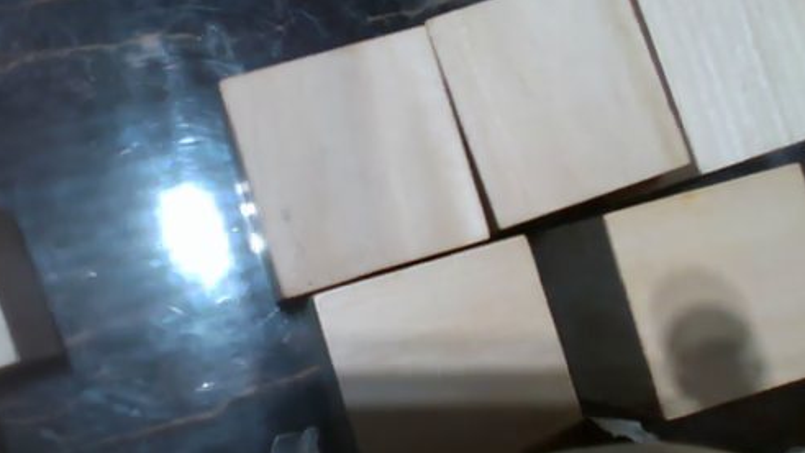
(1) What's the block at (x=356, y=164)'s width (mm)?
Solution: 57mm
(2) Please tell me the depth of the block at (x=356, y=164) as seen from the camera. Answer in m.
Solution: 0.197m
